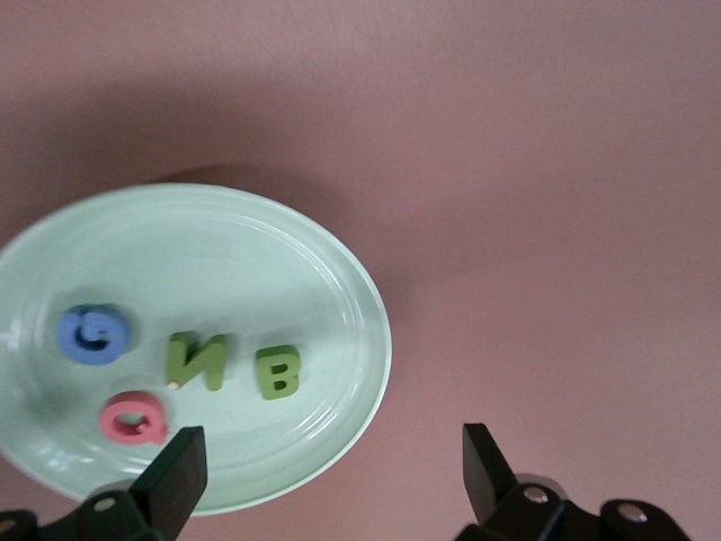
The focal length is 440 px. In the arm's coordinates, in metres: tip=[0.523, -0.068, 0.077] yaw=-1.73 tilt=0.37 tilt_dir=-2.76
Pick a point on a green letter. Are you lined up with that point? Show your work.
Green letter: at (276, 363)
Going straight down, the gripper lands at: (310, 314)
Gap right in the picture ≈ -0.021 m
Gap up in the picture ≈ -0.025 m
Picture right, in the arm's axes = (cos(yaw), sin(yaw)) = (cos(-1.73), sin(-1.73)) = (-0.159, -0.987)
Picture up, in the arm's axes = (-sin(yaw), cos(yaw)) = (0.987, -0.159)
Move = gap right · picture right + gap up · picture up = -0.021 · (-0.159, -0.987) + (-0.025) · (0.987, -0.159) = (-0.021, 0.025) m
Target = tip + move = (0.523, -0.068) + (-0.021, 0.025) = (0.502, -0.043) m
Distance to move = √((-0.021)² + 0.025²) = 0.033 m
Lined up (within 0.02 m)? 0.033 ≥ 0.02, so no
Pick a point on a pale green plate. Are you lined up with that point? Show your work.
Pale green plate: at (206, 259)
Going straight down, the gripper lands at: (310, 314)
Gap right in the picture ≈ -0.050 m
Gap up in the picture ≈ 0.038 m
Picture right, in the arm's axes = (cos(yaw), sin(yaw)) = (cos(-1.73), sin(-1.73)) = (-0.159, -0.987)
Picture up, in the arm's axes = (-sin(yaw), cos(yaw)) = (0.987, -0.159)
Move = gap right · picture right + gap up · picture up = -0.050 · (-0.159, -0.987) + 0.038 · (0.987, -0.159) = (0.045, 0.043) m
Target = tip + move = (0.523, -0.068) + (0.045, 0.043) = (0.568, -0.025) m
Distance to move = √(0.045² + 0.043²) = 0.062 m
Lined up (within 0.02 m)? 0.062 ≥ 0.02, so no
